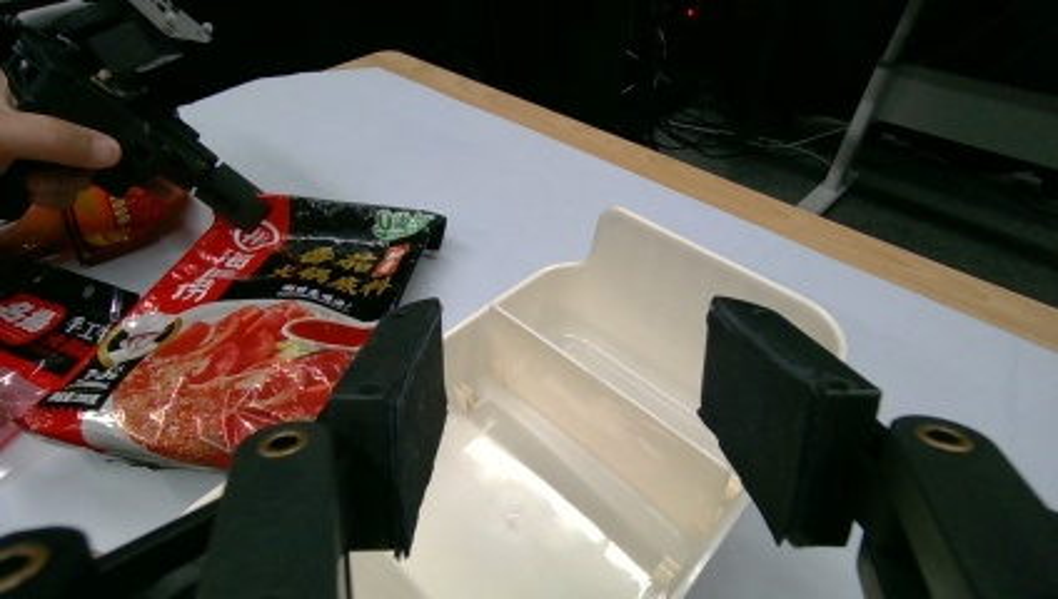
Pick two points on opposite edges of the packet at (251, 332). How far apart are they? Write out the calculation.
Physical size ≈ 19.7 cm
Edge pixels: (126, 458), (377, 207)
Size in pixels = √((377 - 126)² + (458 - 207)²) = 355 px
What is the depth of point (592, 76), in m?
1.64
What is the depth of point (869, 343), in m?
0.32
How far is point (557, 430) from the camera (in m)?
0.27
